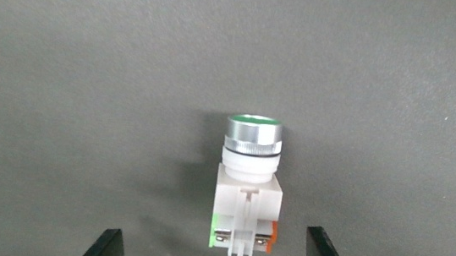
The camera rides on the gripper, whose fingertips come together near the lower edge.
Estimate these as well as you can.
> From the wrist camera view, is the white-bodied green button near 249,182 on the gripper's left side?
no
